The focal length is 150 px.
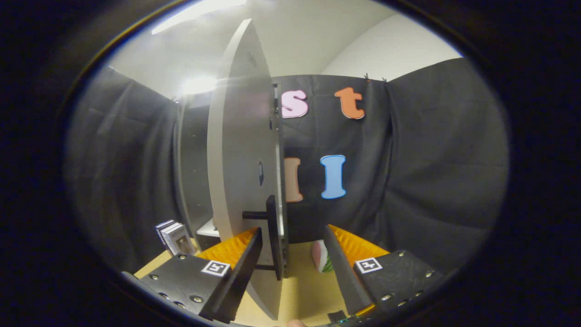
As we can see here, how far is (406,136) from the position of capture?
0.758 meters

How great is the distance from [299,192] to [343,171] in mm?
326

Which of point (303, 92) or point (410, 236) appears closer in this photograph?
point (410, 236)

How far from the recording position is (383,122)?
2.949 feet

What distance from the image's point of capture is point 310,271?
0.565 meters

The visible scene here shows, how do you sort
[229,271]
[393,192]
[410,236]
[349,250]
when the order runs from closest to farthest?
1. [229,271]
2. [349,250]
3. [410,236]
4. [393,192]

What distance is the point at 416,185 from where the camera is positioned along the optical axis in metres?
0.665

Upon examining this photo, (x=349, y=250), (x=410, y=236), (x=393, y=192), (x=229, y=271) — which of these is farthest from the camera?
(x=393, y=192)

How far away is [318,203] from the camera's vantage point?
3.175 feet

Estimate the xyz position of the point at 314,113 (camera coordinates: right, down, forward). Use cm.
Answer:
(15.7, -38.5, 95.3)

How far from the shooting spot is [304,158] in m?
0.965

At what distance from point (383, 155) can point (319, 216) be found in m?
0.674

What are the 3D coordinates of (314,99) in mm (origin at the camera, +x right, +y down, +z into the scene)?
(161, -511, 950)

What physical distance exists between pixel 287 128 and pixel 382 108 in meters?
0.732

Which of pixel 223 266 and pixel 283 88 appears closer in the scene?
pixel 223 266

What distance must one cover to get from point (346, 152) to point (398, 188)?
18.36 inches

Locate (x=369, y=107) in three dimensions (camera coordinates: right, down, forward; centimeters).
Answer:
(56.8, -47.7, 91.9)

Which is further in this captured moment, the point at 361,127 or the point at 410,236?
the point at 361,127

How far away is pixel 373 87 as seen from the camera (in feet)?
2.950

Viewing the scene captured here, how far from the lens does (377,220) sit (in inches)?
37.44

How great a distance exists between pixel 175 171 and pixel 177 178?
0.062 m

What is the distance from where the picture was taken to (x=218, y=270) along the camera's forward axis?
0.060m

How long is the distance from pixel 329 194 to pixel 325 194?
0.029 m
